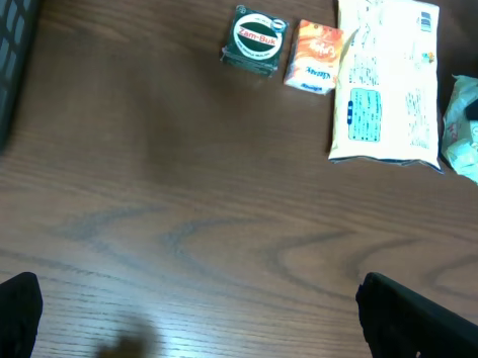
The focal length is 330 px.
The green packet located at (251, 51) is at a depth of 360 mm.
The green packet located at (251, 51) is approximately 60 mm in width.
